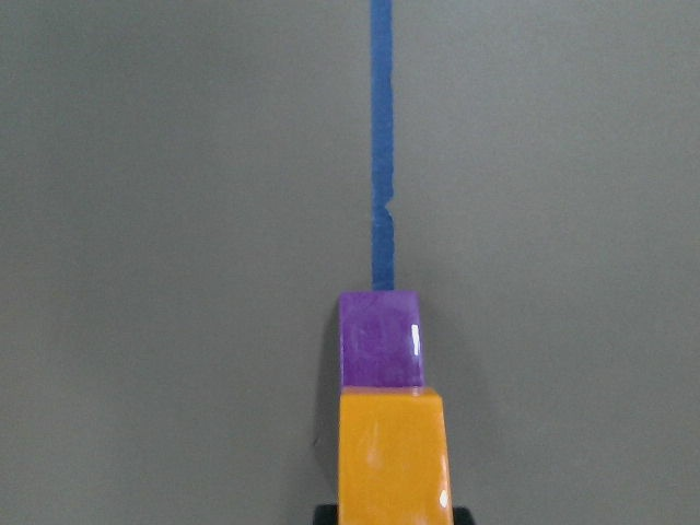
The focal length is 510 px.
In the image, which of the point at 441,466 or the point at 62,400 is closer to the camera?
the point at 441,466

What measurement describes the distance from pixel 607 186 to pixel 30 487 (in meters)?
0.283

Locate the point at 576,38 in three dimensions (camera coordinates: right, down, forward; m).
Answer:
(0.102, -0.101, 0.228)

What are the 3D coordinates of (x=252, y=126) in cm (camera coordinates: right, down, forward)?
(-4.4, -6.0, 22.6)

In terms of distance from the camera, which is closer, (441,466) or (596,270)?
(441,466)

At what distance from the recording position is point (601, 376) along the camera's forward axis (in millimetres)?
218

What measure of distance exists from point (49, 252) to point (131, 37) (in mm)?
103

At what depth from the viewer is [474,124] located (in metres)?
0.226

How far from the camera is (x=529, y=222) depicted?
0.223 metres

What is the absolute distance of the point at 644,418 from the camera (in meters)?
0.217

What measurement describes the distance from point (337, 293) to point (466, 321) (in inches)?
2.26

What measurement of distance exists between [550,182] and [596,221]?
0.026 metres

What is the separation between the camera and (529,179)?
0.735ft

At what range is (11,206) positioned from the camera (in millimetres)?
224

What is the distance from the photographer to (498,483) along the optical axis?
21.5 centimetres

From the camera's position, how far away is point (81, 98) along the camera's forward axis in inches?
8.95

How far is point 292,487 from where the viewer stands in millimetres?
215

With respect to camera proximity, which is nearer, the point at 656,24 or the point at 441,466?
the point at 441,466

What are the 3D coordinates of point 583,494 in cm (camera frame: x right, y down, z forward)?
(9.9, 10.0, 21.5)

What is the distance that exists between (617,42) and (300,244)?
0.557ft

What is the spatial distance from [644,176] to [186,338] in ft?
0.702
